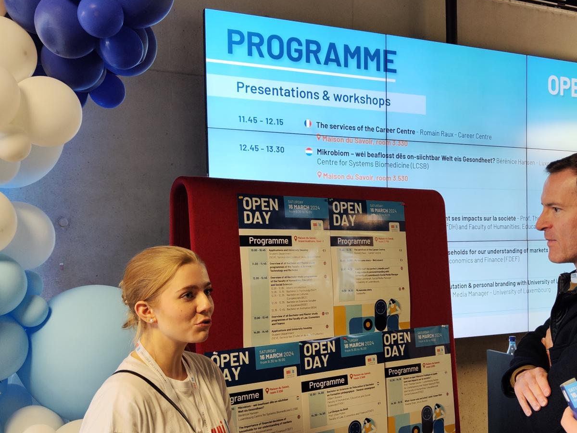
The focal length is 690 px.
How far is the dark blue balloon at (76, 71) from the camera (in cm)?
233.2
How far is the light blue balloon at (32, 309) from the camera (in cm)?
230.1
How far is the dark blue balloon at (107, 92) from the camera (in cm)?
261.0
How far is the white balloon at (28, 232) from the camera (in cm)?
236.9
